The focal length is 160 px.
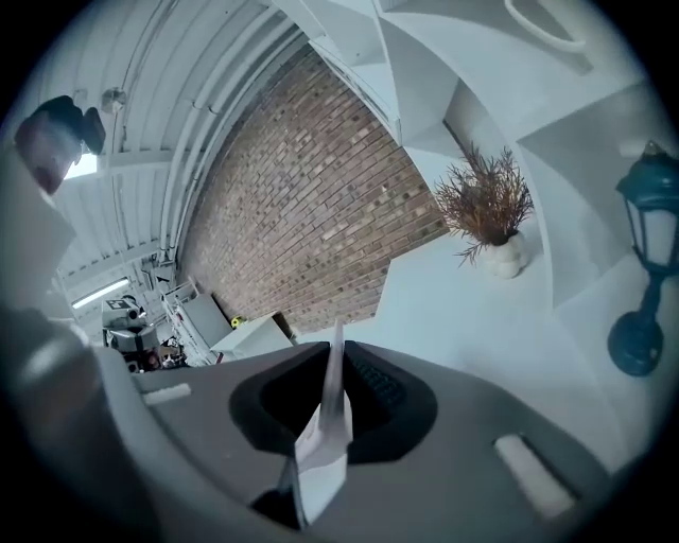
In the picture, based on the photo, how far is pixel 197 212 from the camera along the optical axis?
1.747 meters

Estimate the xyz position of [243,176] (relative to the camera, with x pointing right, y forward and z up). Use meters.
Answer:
(-0.892, 1.255, 0.837)

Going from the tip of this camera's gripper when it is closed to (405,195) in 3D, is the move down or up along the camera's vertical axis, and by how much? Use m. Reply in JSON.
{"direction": "up", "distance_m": 0.474}

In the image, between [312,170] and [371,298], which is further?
[371,298]

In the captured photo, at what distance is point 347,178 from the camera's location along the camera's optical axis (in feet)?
3.153

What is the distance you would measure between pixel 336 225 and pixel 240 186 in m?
1.067

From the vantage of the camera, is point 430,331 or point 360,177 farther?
point 360,177

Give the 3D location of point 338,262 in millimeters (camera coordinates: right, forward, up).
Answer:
(1, 1208, 26)

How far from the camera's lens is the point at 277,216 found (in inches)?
49.95

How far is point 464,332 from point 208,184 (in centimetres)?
244.2

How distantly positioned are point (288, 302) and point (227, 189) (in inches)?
53.62

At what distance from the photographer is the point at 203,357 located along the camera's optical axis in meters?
2.103

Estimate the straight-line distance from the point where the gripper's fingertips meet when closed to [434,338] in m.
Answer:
0.267

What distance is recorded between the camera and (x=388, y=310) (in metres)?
0.471

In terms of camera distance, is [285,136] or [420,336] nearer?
[420,336]

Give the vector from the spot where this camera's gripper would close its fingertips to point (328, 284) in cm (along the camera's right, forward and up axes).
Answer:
(-8.1, 121.7, -10.5)

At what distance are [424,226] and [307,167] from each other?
892 millimetres

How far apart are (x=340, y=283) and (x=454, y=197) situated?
42.10 inches

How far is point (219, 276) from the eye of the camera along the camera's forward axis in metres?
2.010

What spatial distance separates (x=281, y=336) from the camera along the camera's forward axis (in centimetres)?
160.7

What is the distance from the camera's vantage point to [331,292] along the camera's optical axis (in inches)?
52.67

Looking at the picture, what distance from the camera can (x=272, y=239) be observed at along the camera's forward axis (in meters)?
1.377

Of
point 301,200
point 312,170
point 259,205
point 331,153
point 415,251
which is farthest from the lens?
point 259,205

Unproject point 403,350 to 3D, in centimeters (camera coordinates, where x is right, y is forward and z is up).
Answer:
(13.3, 29.3, -17.4)

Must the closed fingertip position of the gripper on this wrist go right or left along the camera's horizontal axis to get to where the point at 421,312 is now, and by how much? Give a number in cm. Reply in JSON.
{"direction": "right", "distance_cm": 21.4}

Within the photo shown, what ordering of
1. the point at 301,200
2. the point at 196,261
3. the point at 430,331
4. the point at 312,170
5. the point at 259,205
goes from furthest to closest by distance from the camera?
the point at 196,261 → the point at 259,205 → the point at 301,200 → the point at 312,170 → the point at 430,331

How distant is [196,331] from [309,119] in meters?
2.972
